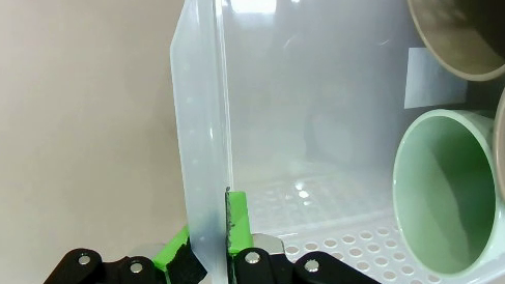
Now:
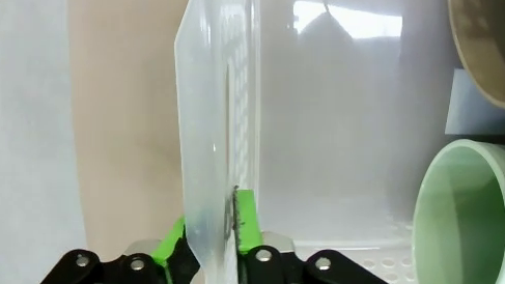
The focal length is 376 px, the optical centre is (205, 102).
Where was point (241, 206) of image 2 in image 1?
moved
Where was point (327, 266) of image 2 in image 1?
on the gripper
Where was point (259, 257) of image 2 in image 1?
on the gripper
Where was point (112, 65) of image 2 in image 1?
out of view
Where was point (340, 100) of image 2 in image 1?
out of view
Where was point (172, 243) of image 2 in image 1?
on the gripper
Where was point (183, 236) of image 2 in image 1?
on the gripper
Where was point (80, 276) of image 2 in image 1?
on the gripper
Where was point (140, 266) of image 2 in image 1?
on the gripper
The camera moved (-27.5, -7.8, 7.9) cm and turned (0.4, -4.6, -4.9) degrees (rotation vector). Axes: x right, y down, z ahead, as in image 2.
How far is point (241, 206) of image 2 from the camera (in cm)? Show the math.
Same point in image 1: it moved, so can't triangulate
Estimated depth: about 13.4 cm
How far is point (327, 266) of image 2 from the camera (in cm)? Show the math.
Same point in image 1: it moves with the camera, so can't triangulate
Estimated depth: about 9.7 cm
